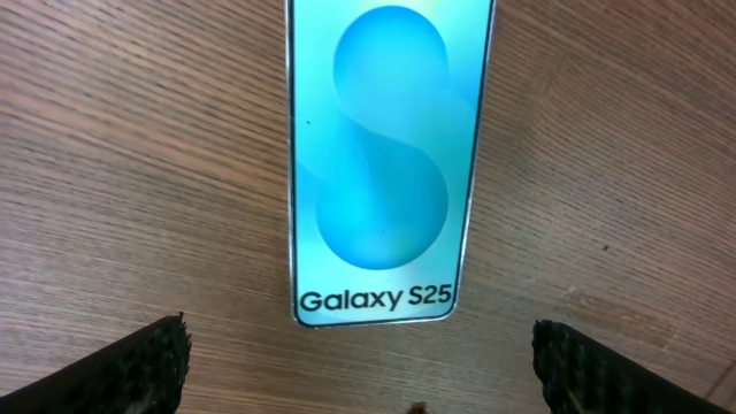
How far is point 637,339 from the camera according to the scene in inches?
8.08

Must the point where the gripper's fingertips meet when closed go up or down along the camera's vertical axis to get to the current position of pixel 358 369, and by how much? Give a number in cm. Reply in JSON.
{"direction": "down", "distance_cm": 4.1}

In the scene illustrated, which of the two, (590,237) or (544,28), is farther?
(590,237)

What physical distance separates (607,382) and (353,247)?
9.1 centimetres

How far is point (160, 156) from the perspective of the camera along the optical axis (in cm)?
12.7

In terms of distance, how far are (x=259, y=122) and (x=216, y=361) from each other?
100 mm

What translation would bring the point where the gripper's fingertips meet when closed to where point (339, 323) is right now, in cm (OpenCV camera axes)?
(-1.1, 1.4, 5.8)

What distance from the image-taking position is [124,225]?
0.430ft

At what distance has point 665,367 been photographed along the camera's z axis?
0.218m

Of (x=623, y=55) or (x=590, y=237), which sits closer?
(x=623, y=55)

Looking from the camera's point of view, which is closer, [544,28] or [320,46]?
[320,46]

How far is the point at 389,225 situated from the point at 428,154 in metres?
0.031

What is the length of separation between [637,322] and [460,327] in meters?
0.106

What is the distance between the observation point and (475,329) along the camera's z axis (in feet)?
0.585

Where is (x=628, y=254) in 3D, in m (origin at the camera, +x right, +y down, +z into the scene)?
(0.130, 0.023, 0.185)

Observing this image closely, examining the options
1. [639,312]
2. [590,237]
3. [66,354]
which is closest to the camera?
[66,354]

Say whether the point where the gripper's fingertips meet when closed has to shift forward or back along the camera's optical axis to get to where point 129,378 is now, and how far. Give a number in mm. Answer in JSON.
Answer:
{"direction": "back", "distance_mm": 22}

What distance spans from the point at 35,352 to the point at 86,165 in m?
0.076

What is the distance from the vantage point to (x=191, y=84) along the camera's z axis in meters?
0.122

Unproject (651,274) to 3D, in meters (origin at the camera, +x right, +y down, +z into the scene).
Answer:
(0.147, 0.035, 0.192)

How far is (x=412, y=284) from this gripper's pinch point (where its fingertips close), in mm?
61

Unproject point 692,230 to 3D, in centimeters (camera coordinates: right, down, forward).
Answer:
(16.6, 1.2, 18.9)

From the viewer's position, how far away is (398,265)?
14.9 centimetres

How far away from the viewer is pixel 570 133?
15.8cm

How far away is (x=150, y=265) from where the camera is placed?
5.39 inches

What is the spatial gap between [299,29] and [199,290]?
0.102 metres

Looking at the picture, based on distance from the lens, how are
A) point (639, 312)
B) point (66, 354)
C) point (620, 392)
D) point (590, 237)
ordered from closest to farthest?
point (620, 392) → point (66, 354) → point (590, 237) → point (639, 312)
